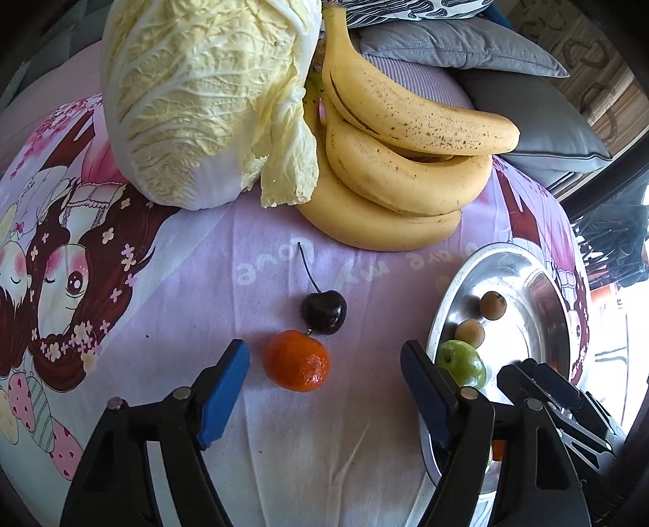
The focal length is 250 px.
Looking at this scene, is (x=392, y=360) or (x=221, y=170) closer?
(x=221, y=170)

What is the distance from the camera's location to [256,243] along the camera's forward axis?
16.3 centimetres

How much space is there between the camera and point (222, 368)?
0.087 metres

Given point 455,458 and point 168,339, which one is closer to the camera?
point 455,458

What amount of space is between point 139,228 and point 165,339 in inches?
3.43

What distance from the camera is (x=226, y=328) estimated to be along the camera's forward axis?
146 millimetres

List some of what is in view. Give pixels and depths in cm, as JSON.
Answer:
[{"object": "cherry", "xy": [323, 311], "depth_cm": 14.9}, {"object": "loose orange", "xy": [297, 360], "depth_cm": 12.4}]

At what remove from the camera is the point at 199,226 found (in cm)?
16.0

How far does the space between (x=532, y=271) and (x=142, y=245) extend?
0.352 m

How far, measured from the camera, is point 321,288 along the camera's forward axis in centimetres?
16.8

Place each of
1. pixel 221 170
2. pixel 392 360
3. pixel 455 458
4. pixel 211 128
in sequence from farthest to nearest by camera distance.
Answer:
pixel 392 360 → pixel 221 170 → pixel 211 128 → pixel 455 458

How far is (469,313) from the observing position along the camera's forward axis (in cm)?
18.7

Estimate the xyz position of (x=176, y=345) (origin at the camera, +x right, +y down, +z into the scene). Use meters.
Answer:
(-0.094, 0.043, 0.135)

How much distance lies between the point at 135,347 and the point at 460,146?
0.836ft

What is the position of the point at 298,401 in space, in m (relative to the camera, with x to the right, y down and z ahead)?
(-0.016, 0.077, 0.143)

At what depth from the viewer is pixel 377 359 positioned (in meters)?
0.161

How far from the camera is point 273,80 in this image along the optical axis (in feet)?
0.231

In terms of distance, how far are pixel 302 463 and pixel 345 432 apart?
0.036 m
